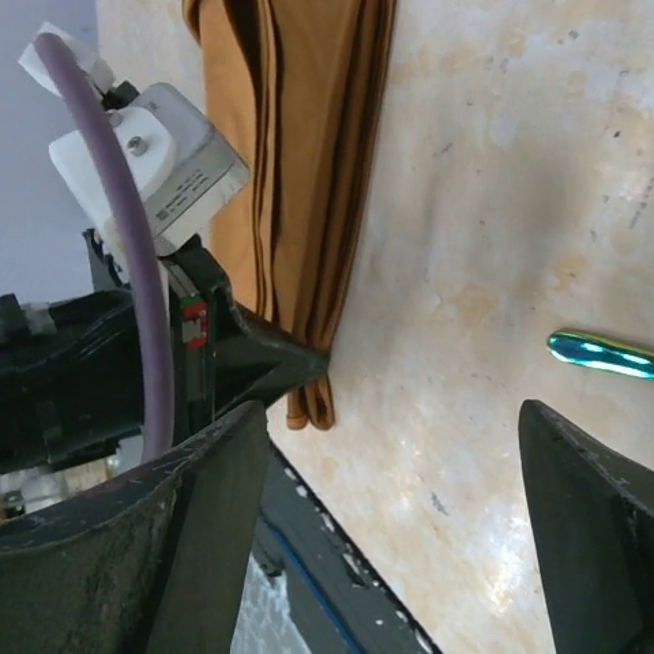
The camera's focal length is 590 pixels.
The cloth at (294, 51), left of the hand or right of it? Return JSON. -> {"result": "left"}
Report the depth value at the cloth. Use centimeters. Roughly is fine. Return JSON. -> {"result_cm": 29}
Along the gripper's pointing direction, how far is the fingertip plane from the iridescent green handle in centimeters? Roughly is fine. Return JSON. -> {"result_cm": 4}
